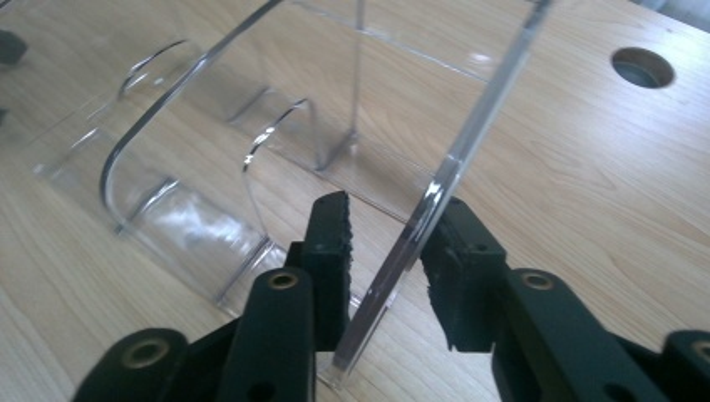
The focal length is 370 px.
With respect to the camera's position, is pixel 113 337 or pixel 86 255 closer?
pixel 113 337

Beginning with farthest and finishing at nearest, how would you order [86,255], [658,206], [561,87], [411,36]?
[411,36] > [561,87] > [658,206] > [86,255]

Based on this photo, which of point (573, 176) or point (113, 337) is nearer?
point (113, 337)

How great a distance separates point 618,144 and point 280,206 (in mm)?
244

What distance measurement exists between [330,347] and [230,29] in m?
0.31

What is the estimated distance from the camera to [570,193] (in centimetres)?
24.0

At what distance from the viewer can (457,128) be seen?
26.5cm

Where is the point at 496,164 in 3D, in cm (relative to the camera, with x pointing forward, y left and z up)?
(25.0, -9.8, 2.4)

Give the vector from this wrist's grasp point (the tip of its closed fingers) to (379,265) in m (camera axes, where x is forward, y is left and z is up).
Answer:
(0.100, -0.006, -0.031)

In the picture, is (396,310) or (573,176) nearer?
(396,310)

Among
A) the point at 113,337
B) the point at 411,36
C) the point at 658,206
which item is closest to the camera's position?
the point at 113,337

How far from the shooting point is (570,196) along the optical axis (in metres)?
0.24

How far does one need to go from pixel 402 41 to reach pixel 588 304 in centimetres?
24.0

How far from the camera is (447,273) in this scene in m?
0.08

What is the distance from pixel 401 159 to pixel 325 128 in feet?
0.19

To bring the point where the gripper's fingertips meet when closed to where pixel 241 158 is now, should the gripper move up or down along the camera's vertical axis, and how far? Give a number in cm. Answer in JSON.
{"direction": "up", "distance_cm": 3.5}

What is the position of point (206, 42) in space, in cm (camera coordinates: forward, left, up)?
(30.5, 12.4, 13.3)

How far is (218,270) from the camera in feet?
0.69

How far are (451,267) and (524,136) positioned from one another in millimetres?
220

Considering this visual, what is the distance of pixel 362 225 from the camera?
0.739ft

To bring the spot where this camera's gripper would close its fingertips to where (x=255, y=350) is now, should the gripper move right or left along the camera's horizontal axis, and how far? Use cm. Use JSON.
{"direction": "left", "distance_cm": 2.3}

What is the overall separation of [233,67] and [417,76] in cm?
14.7

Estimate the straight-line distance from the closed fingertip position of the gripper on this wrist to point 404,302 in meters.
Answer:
0.10

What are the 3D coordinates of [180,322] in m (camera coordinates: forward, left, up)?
(0.195, 0.094, -0.066)

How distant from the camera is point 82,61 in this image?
11.48 inches

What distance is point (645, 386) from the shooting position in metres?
0.05

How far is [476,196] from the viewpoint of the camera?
9.33 inches
